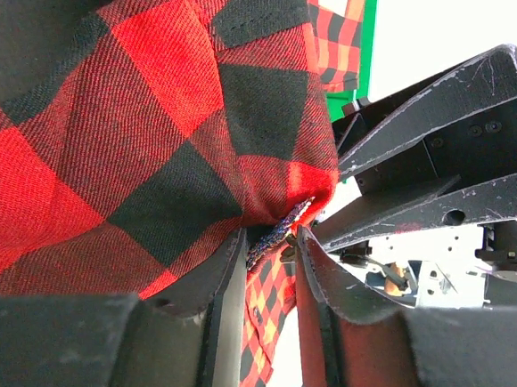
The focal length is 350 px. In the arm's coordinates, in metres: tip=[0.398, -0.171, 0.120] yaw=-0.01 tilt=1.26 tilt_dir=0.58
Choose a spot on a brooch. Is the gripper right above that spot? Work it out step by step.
Brooch: at (277, 233)
Spot straight below the gripper: (269, 235)
Error right in the picture ≈ 0.004 m
Error up in the picture ≈ 0.000 m
Picture right, in the arm's axes = (cos(yaw), sin(yaw)) = (cos(-0.01), sin(-0.01)) = (1.000, -0.010)
Picture up, in the arm's axes = (-sin(yaw), cos(yaw)) = (0.010, 1.000)
Move = error right × picture right + error up × picture up = 0.004 × (1.000, -0.010) + 0.000 × (0.010, 1.000) = (0.004, 0.000) m
New position = tip + move = (0.398, -0.171) + (0.004, 0.000) = (0.402, -0.171) m
Length of the move = √(0.004² + 0.000²) = 0.004 m
Lined up (within 0.02 m)? 0.004 < 0.02, so yes
